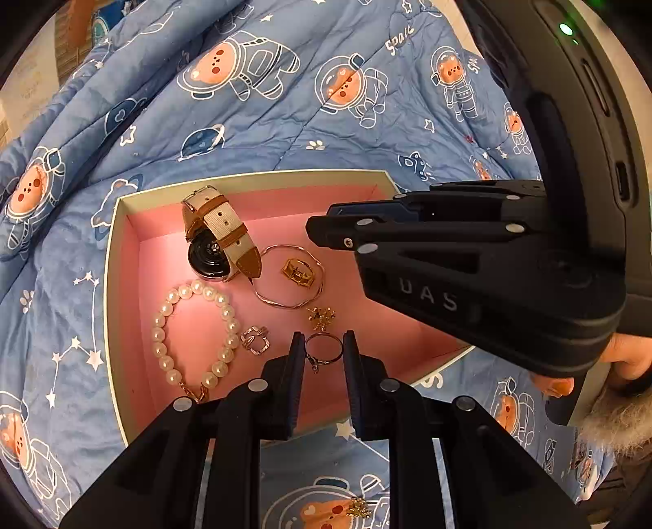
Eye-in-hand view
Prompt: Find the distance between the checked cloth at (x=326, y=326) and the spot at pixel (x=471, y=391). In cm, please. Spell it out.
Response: can't see any checked cloth

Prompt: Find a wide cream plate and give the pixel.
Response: not in the image

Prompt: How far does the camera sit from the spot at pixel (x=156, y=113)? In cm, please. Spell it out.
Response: fifteen centimetres

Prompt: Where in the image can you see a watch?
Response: (x=220, y=238)

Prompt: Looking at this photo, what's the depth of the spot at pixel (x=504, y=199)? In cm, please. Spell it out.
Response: eight centimetres

